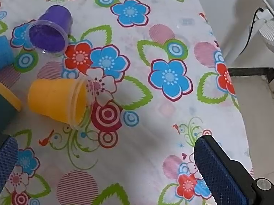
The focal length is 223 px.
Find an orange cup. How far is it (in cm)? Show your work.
Location: (58, 98)
Edge pixels: (58, 78), (59, 122)
Apparent span = √((59 - 58)² + (122 - 78)²) = 44 px
Real span ≈ 6.2 cm
Distance = focal length × real span / apparent span = 223 × 6.2 / 44 = 31.4 cm
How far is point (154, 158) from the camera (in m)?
0.31
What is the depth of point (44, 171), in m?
0.30
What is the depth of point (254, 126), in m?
1.07
